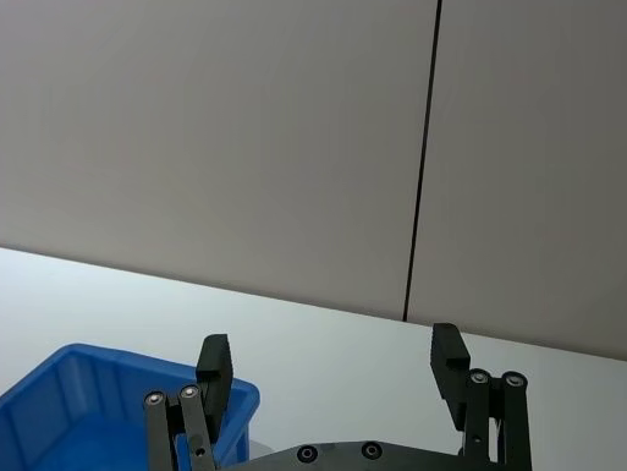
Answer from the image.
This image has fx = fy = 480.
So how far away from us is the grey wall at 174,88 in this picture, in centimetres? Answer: 55.7
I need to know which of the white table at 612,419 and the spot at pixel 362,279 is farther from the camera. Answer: spot at pixel 362,279
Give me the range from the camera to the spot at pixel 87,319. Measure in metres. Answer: 0.567
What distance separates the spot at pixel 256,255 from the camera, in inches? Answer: 24.2
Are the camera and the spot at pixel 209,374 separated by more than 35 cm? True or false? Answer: false
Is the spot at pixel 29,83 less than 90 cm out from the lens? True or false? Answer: true
